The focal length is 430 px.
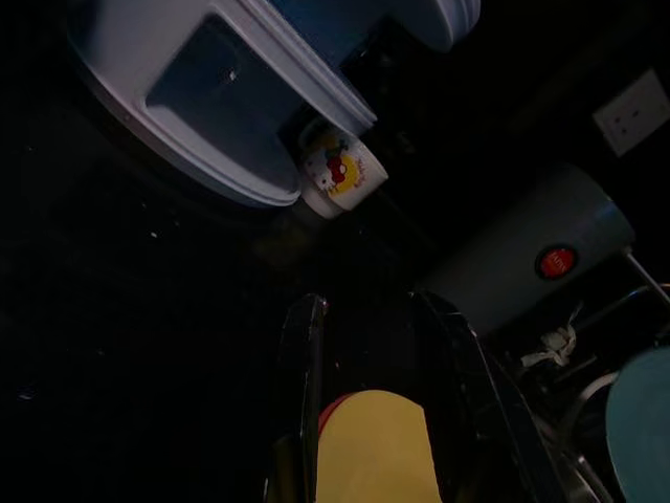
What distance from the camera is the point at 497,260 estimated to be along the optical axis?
51.0cm

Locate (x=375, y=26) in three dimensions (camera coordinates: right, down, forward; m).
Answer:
(0.034, -0.223, 0.426)

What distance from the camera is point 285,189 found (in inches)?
15.77

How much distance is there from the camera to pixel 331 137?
0.454 m

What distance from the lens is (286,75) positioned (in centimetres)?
28.5

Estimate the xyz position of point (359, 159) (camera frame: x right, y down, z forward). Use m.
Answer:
(0.018, -0.091, 0.441)

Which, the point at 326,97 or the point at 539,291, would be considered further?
the point at 539,291

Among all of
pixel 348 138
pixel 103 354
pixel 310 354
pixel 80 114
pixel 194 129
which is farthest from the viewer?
pixel 348 138

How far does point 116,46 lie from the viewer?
0.275 m

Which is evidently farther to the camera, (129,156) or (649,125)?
(649,125)

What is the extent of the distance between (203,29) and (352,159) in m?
0.201

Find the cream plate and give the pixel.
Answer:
(372, 452)

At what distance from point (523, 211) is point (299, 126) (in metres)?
0.287

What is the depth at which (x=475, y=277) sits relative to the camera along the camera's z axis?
1.704ft

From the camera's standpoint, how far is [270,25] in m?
0.261

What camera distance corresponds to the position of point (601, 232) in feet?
1.600

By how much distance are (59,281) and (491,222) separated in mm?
467

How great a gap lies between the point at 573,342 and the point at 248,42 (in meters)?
0.646
